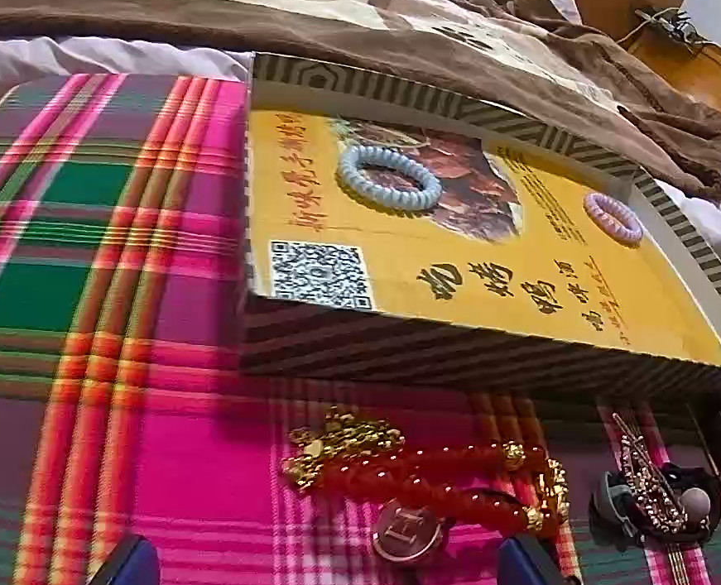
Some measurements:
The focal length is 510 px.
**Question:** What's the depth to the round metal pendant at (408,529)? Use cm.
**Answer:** Around 12.6 centimetres

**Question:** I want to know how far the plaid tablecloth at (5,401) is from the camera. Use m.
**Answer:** Around 0.125 metres

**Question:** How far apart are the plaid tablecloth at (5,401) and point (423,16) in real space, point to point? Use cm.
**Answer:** Around 121.1 centimetres

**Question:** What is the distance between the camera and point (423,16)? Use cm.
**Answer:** Around 108.2 centimetres

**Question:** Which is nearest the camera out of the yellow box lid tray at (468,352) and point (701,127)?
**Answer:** The yellow box lid tray at (468,352)

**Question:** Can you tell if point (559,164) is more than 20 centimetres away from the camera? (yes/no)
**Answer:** Yes

